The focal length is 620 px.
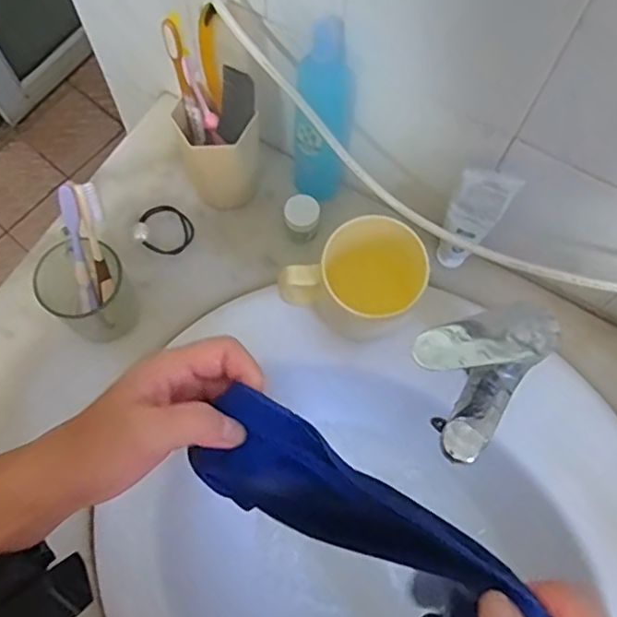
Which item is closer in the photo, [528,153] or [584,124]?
[584,124]

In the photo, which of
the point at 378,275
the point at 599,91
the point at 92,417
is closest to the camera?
the point at 92,417

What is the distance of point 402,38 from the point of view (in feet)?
1.52

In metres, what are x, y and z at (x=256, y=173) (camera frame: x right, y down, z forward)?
(-0.054, -0.140, 0.648)

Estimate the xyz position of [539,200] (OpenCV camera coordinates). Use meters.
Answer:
(0.190, -0.089, 0.512)

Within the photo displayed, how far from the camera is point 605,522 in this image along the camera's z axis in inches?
22.98

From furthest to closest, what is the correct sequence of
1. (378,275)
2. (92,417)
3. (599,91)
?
1. (378,275)
2. (599,91)
3. (92,417)

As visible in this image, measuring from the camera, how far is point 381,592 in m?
0.62

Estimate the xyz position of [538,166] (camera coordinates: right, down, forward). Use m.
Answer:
(0.180, -0.111, 0.487)

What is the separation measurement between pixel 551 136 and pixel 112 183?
43.3 cm

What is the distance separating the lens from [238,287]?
2.024 feet

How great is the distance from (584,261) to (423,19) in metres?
0.25

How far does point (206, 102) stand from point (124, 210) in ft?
0.45

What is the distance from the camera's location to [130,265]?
1.983 ft

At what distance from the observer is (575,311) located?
614mm

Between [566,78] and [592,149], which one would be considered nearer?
[566,78]

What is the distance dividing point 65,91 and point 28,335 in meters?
1.26

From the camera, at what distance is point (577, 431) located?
0.62 meters

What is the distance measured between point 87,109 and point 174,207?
3.786ft

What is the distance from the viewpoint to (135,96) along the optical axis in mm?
705

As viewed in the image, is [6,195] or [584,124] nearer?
[584,124]

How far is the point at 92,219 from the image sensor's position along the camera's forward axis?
51.1 centimetres

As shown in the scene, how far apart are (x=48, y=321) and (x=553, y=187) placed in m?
0.47
